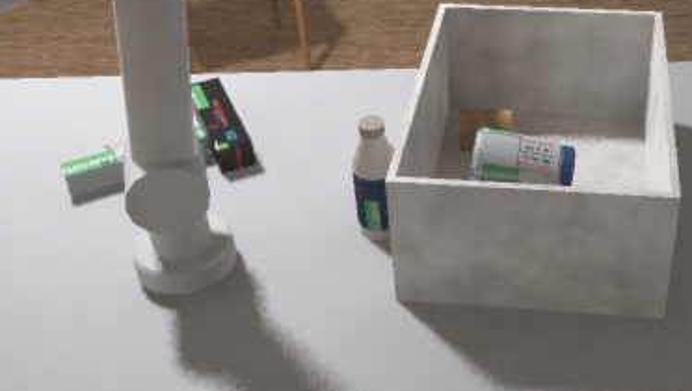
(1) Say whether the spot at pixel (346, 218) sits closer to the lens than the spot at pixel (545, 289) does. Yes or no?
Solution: No
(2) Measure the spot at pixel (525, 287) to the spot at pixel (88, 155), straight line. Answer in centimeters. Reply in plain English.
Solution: Straight-line distance, the spot at pixel (525, 287) to the spot at pixel (88, 155): 62.3cm.
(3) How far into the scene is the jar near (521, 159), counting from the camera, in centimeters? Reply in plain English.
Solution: The jar near (521, 159) has a depth from the camera of 107.5cm.
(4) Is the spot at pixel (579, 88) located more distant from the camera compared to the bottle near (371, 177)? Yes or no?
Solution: Yes
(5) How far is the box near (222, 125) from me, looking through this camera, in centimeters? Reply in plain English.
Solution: In this image, the depth of the box near (222, 125) is roughly 132.7cm.
